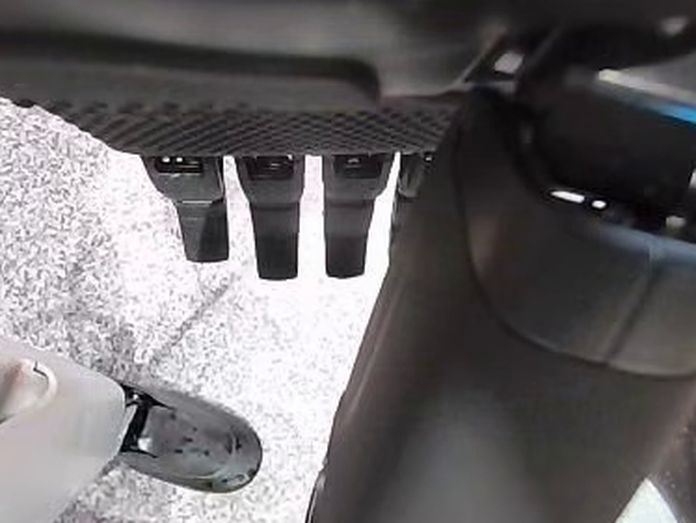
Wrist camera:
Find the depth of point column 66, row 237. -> ~46.3 cm
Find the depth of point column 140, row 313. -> ~46.8 cm
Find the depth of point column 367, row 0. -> ~4.9 cm
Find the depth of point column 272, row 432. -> ~48.1 cm
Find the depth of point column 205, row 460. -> ~42.9 cm
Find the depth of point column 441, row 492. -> ~6.2 cm
